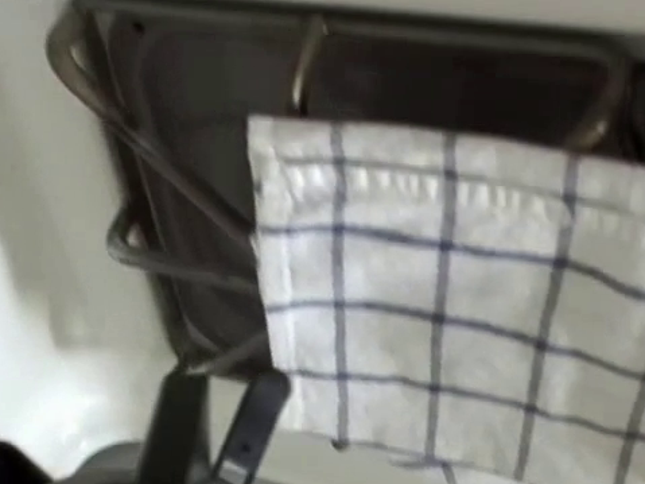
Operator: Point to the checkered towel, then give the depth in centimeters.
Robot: (x=484, y=291), 35.4 cm
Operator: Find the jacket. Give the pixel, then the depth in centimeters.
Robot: no jacket visible
